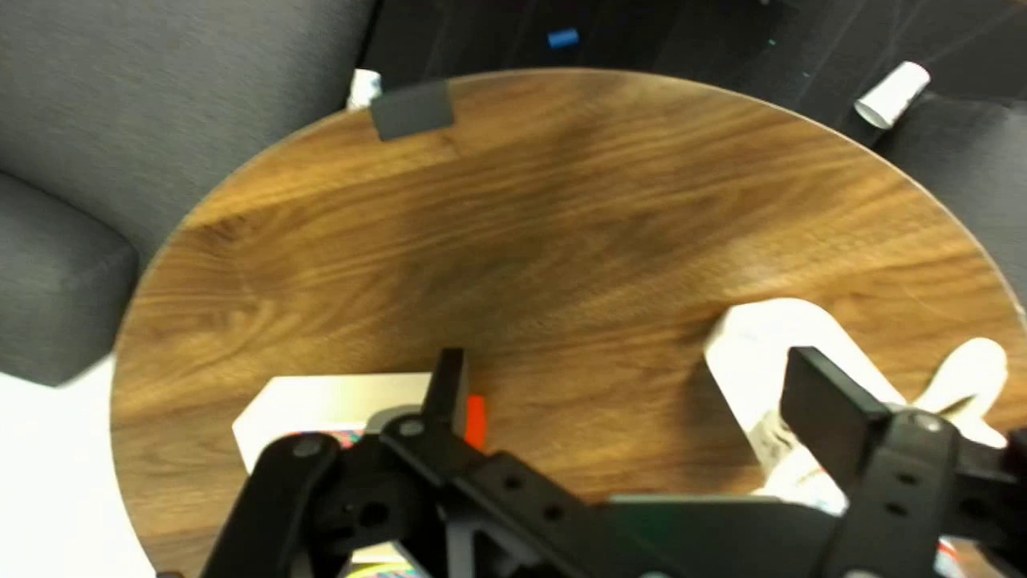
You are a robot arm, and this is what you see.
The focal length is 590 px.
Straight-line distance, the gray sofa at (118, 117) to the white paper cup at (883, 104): 158.8 cm.
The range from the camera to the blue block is 134.1 cm.
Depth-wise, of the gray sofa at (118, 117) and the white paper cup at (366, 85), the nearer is the gray sofa.
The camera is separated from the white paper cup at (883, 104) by 136.9 cm.
